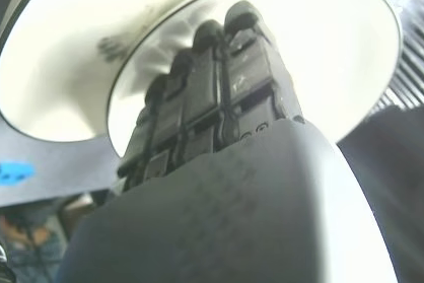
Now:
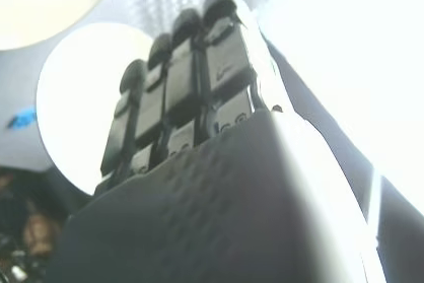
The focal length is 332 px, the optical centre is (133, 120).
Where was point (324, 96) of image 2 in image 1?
out of view
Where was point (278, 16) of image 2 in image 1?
out of view
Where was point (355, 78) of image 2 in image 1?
out of view
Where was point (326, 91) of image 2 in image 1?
out of view
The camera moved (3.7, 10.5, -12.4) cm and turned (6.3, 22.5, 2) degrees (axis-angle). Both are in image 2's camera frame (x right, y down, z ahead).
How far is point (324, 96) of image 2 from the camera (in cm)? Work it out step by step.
Match in image 1: out of view, so can't triangulate
Depth: about 66.5 cm
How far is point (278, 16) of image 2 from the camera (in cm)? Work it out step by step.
Match in image 1: out of view, so can't triangulate
Depth: about 61.9 cm
